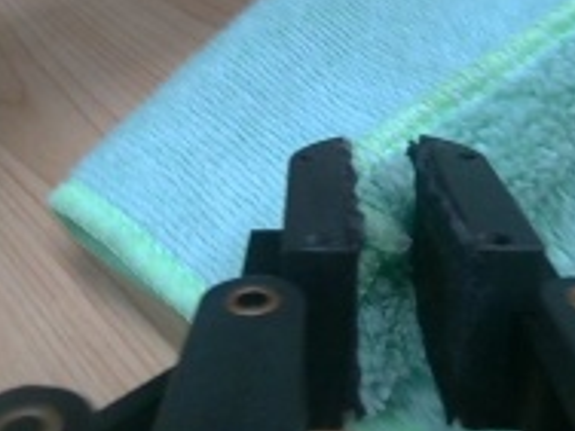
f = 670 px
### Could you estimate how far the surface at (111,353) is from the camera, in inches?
6 in.

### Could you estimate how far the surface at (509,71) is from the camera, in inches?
5 in.

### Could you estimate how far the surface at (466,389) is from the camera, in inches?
3 in.

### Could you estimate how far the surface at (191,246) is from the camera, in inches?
5 in.

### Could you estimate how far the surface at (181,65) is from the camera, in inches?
7 in.

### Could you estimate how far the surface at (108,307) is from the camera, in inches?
6 in.

